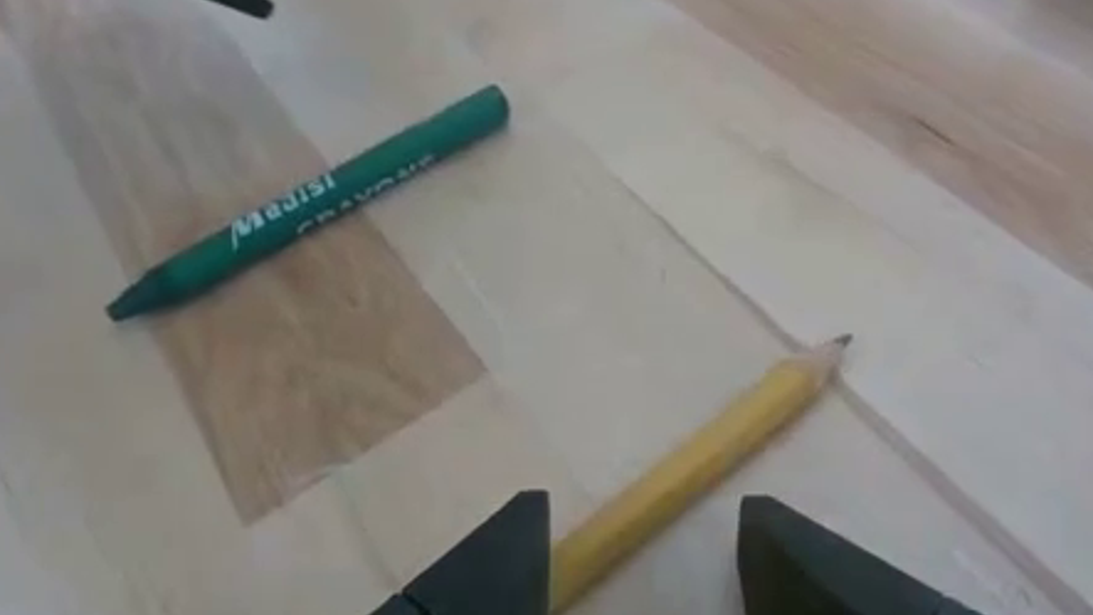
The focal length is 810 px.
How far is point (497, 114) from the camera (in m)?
0.166
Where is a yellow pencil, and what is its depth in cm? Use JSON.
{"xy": [697, 463], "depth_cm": 11.9}
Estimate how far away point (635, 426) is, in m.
0.128
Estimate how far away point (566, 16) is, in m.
0.187
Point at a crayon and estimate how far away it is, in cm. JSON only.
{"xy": [312, 198], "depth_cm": 15.7}
